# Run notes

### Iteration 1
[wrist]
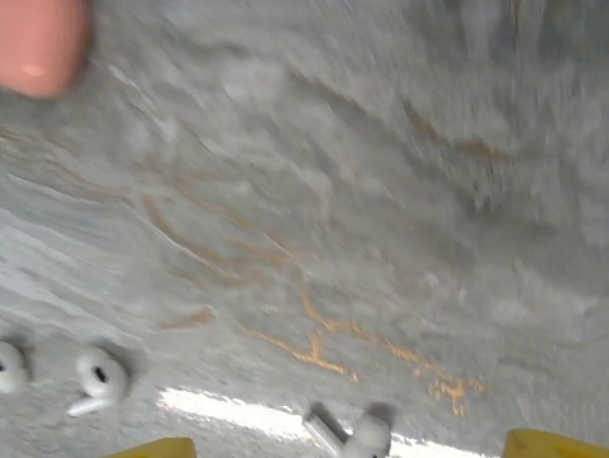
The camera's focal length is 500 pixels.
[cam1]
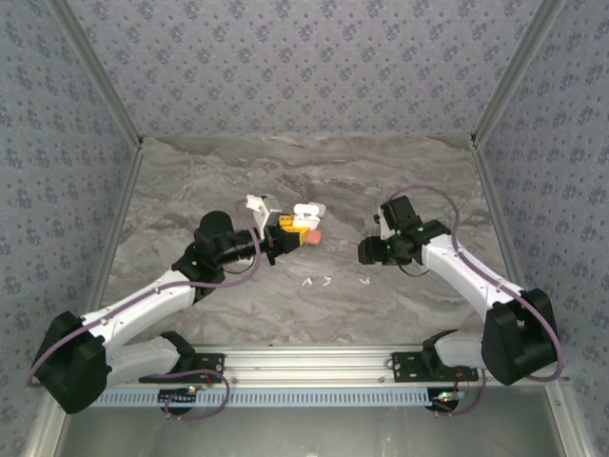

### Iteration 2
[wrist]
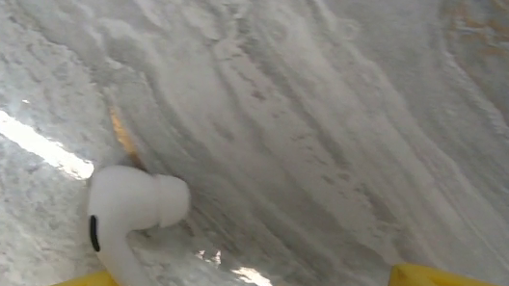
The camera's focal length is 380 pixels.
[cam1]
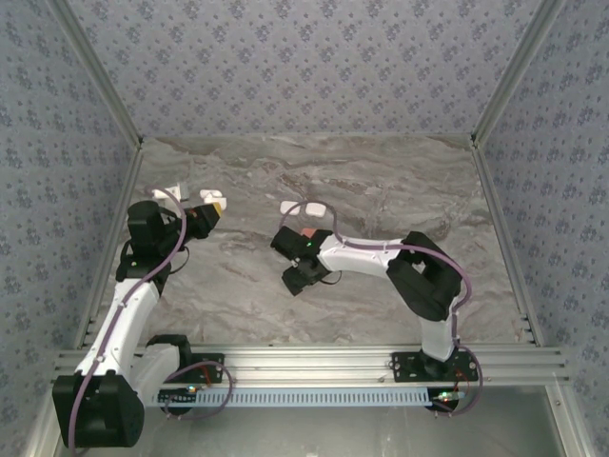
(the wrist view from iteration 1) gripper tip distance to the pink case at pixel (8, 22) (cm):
18.9
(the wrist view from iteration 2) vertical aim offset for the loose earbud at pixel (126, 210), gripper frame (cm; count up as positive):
2.0
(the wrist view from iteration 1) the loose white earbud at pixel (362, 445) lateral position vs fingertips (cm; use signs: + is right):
0.5
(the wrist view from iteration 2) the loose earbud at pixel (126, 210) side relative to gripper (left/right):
left
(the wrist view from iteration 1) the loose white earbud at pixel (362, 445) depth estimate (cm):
16.9
